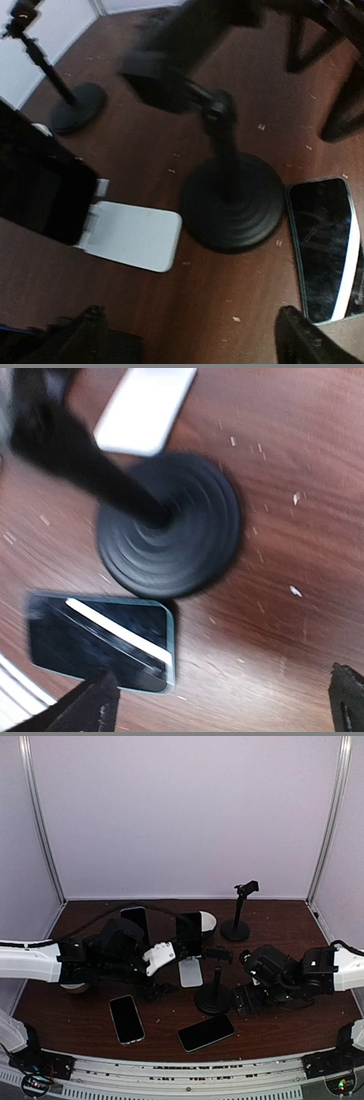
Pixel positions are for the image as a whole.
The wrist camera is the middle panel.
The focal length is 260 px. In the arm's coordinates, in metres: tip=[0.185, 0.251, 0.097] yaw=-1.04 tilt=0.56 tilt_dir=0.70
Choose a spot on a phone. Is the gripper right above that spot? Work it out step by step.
Phone: pixel (98, 641)
Where the gripper would land: (236, 641)
Error right in the image ≈ -0.108 m
Error up in the image ≈ -0.005 m
Image right, in the arm's axes = (cos(yaw), sin(yaw)) = (cos(-1.04), sin(-1.04)) = (0.506, -0.862)
Image up, in the arm's axes = (-sin(yaw), cos(yaw)) = (0.862, 0.506)
Move = error right × image right + error up × image up = -0.108 × (0.506, -0.862) + (-0.005) × (0.862, 0.506) = (-0.059, 0.091) m
Target = tip + move = (0.185, 0.251) + (-0.059, 0.091) = (0.126, 0.342) m
Length of the move = √((-0.059)² + 0.091²) = 0.108 m
Lined up (within 0.02 m)? 0.108 ≥ 0.02, so no
